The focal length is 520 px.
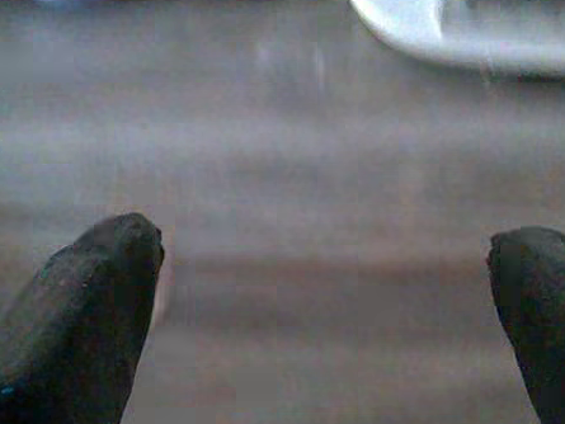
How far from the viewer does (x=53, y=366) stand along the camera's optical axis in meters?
0.061

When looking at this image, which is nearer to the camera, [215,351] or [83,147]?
[215,351]

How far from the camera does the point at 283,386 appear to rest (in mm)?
152

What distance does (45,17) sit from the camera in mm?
419

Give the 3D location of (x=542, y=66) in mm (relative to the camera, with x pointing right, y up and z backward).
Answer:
(152, 85, -302)

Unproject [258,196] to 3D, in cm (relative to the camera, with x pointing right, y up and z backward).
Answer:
(-1.1, 0.7, -22.9)

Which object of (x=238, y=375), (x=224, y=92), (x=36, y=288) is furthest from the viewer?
(x=224, y=92)

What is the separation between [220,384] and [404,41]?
24.4 centimetres

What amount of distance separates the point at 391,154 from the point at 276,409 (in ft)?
0.506

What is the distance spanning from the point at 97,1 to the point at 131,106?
21.2 centimetres

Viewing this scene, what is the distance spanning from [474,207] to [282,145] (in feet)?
0.323

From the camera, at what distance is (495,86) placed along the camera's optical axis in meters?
0.328

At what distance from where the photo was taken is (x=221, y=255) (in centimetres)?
19.8

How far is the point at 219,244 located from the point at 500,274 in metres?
0.128

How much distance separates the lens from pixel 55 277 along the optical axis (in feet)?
0.242

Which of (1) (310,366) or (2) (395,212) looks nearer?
(1) (310,366)

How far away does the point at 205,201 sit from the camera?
0.225 meters

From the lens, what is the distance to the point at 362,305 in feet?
0.587

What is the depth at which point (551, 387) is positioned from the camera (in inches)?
3.00

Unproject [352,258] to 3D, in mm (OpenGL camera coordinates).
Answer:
(27, -18, -198)

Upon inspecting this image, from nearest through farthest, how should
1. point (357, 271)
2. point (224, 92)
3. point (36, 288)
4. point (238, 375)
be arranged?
point (36, 288)
point (238, 375)
point (357, 271)
point (224, 92)

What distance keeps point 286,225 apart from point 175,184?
0.058m

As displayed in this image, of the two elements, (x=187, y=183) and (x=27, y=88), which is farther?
(x=27, y=88)
